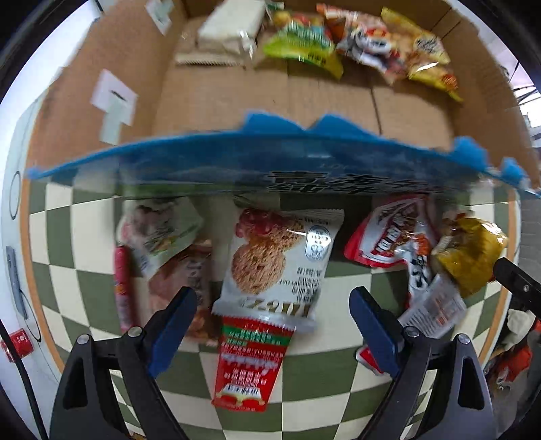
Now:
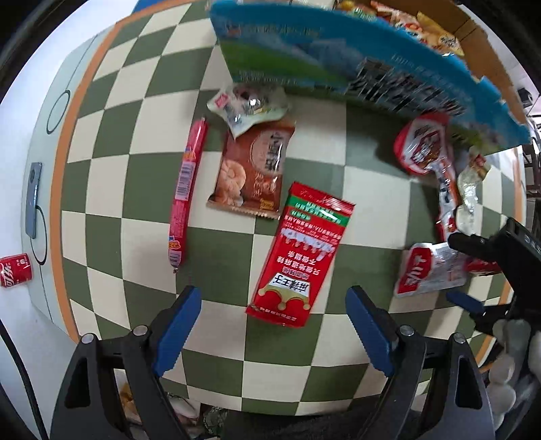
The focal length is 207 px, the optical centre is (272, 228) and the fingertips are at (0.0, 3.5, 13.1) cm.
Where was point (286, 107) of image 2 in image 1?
[196, 227]
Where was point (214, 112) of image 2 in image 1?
[124, 243]
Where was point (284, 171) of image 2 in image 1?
[212, 301]
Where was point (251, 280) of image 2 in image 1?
[207, 385]
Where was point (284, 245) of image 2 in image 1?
[226, 366]
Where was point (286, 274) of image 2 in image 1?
[235, 384]
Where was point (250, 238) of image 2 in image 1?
[197, 356]
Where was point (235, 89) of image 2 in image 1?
[134, 221]
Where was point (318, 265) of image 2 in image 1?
[264, 377]
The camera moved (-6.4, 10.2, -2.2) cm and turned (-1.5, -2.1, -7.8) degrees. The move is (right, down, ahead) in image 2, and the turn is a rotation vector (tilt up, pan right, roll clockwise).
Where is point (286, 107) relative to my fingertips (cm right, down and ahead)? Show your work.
Same point in image 1: (196, 227)
Lens distortion: too large to triangulate
Depth ≈ 17.4 cm
Right of the camera ≈ 1.3 cm
Down from the camera ≈ -11.6 cm
Offset = (right, down, depth) − fingertips = (1.3, -11.6, 17.4) − (0.0, 3.5, 13.1) = (1.3, -15.1, 4.3) cm
Between the fingers? no
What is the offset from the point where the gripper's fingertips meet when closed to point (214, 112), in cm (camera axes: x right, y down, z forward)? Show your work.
Same point in image 1: (124, 243)
Lens distortion: too large to triangulate
Depth ≈ 16.9 cm
Right of the camera ≈ -5.5 cm
Down from the camera ≈ -11.1 cm
Offset = (right, down, depth) − fingertips = (-5.5, -11.1, 16.9) − (0.0, 3.5, 13.1) = (-5.5, -14.6, 3.8) cm
Between the fingers? no
